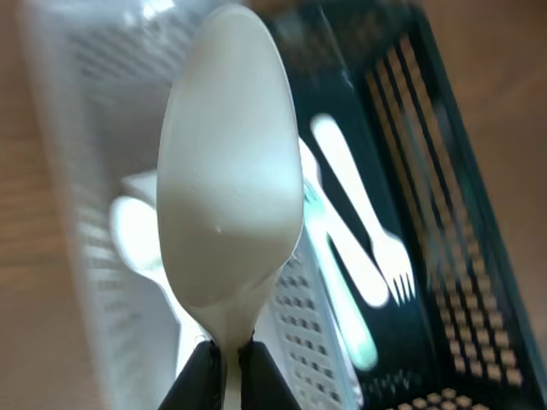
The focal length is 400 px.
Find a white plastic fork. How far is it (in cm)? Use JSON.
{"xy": [390, 253], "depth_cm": 31.1}
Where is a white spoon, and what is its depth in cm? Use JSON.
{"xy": [133, 215], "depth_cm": 29.9}
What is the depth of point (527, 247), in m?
0.347
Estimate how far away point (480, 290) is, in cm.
25.8
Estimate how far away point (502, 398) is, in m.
0.259
